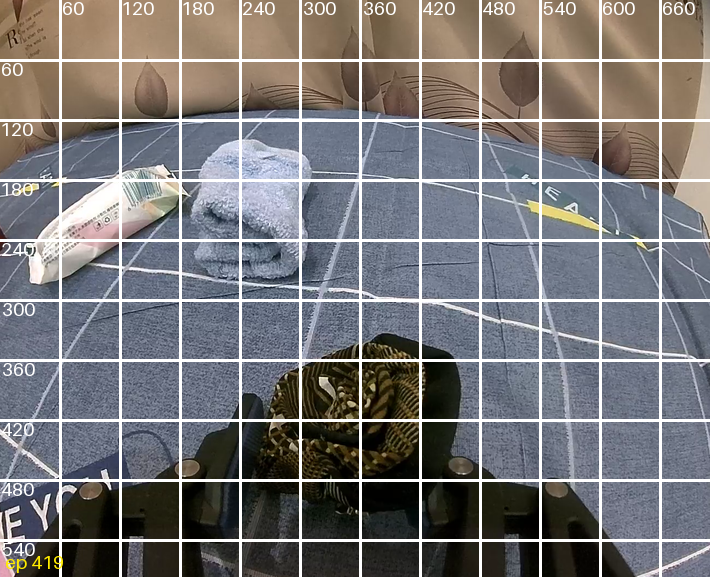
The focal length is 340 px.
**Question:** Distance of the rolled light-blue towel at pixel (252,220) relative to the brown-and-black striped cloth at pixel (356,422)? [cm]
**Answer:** 9.8

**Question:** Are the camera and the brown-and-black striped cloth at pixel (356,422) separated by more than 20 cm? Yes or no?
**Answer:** no

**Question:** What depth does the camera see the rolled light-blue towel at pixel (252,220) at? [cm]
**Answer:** 14.1

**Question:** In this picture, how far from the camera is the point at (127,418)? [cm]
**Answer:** 10.8

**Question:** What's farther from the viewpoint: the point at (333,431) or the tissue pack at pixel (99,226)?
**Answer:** tissue pack at pixel (99,226)

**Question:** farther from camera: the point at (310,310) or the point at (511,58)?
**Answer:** point at (511,58)

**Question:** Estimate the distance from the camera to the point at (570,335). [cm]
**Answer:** 15.1

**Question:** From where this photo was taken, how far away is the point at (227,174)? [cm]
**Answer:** 17.2

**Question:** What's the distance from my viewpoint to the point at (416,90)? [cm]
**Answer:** 33.6

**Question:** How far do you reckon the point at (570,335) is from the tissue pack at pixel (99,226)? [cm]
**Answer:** 28.3

